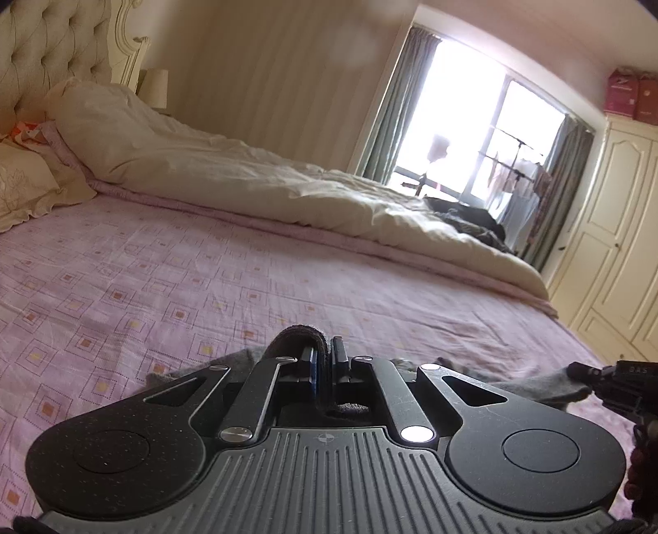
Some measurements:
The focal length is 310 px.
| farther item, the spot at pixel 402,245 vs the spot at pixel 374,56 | The spot at pixel 374,56 |
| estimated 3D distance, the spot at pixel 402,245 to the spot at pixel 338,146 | 146cm |
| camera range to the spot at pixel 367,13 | 156cm |
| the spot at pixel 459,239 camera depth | 80cm |
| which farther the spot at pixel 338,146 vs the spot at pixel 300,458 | The spot at pixel 338,146 |
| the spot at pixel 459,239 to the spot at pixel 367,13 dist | 191cm |
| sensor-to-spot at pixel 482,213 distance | 118cm |
